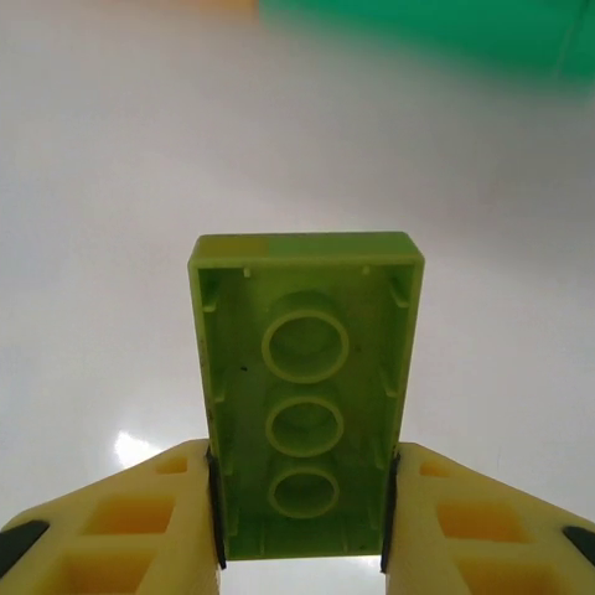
Weighing the blurred green bin against the lime brick for camera distance, the nearer is the lime brick.
The real width of the lime brick is roughly 0.032 m.
